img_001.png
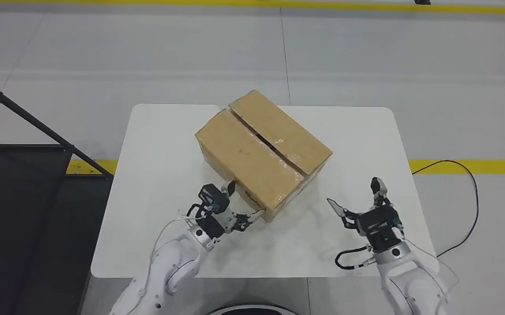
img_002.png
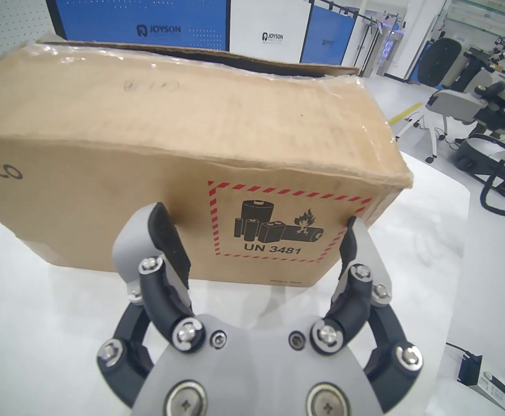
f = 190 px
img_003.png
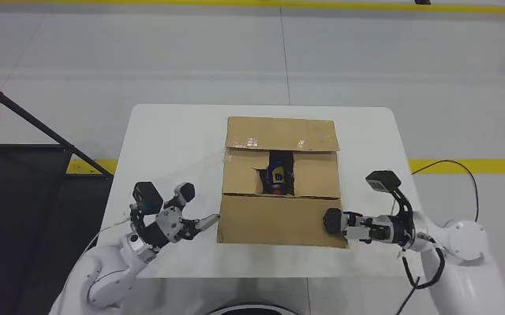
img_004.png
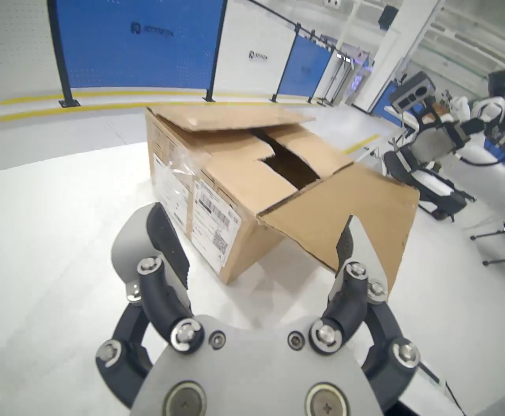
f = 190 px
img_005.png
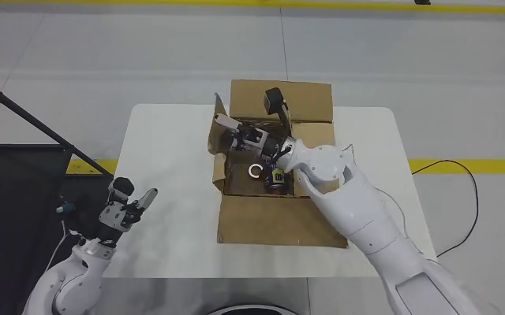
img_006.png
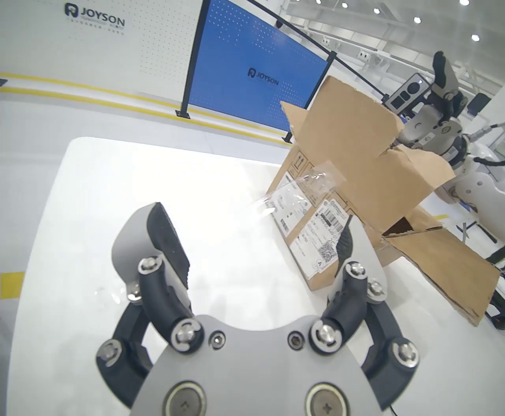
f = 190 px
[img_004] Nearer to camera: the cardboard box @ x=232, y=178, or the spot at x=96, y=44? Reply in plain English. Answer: The cardboard box @ x=232, y=178, I think.
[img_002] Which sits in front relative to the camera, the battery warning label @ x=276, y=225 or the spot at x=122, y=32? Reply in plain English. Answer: The battery warning label @ x=276, y=225.
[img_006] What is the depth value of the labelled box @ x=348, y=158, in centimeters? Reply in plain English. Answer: I'd say 26.8 centimetres.
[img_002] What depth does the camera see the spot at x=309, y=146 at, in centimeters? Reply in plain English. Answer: Roughly 9.7 centimetres.
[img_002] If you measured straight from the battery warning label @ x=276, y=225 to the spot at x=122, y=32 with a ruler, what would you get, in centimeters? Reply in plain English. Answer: It's about 220.9 centimetres.
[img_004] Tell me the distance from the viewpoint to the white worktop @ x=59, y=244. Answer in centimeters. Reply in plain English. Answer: 25.2 centimetres or so.
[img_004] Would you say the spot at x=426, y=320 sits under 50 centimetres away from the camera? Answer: No
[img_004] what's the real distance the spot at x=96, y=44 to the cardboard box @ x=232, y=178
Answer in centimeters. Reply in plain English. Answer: I get 215.6 centimetres.
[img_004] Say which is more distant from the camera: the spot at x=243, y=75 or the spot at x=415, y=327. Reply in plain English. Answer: Probably the spot at x=243, y=75.
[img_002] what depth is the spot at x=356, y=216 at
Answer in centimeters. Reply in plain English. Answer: That's 11.1 centimetres.
